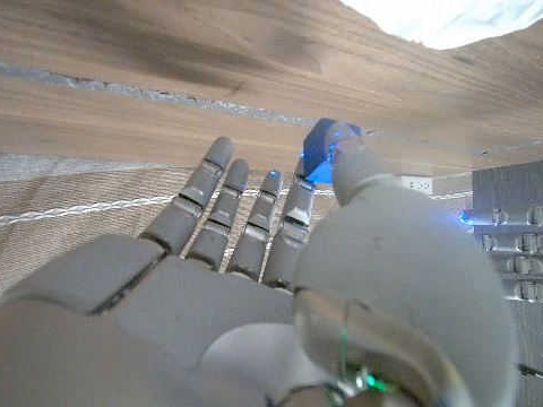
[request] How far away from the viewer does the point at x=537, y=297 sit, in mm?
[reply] The camera is 235 mm from the point at x=537, y=297.
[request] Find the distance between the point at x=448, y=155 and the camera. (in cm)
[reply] Its depth is about 47.2 cm.
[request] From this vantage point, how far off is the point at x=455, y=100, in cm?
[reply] Close to 25.0 cm.
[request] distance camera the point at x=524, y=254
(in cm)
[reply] Depth: 24.4 cm.
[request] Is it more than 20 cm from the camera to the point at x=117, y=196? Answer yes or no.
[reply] yes
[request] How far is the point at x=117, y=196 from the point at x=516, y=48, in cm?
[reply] I get 49.4 cm.
